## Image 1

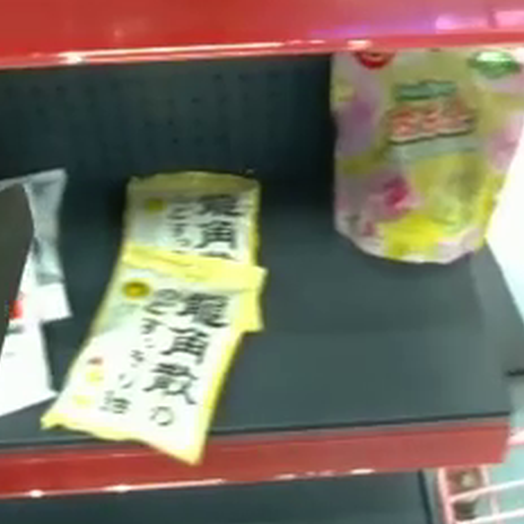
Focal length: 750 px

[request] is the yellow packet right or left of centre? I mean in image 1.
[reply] left
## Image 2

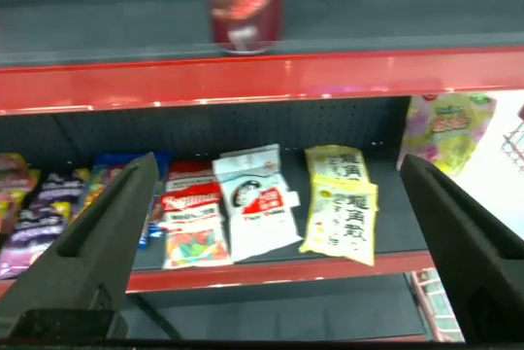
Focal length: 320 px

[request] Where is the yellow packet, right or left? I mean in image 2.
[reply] right
